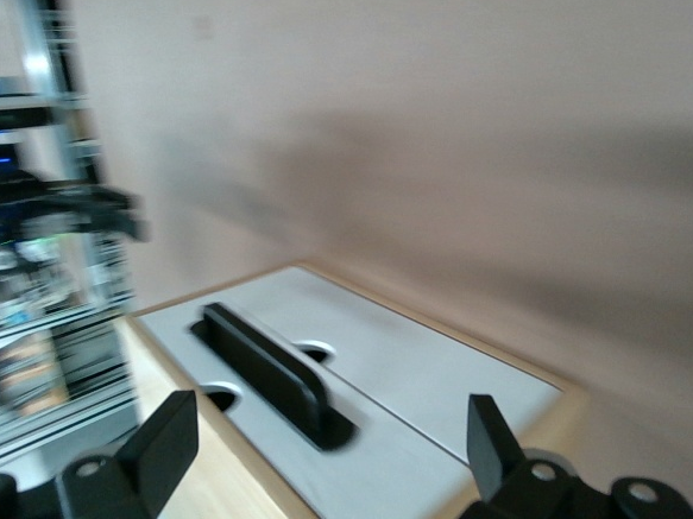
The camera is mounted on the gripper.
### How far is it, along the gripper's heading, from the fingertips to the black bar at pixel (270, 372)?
12.6 cm

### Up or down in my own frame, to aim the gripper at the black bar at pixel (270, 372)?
down

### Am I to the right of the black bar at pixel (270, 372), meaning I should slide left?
yes

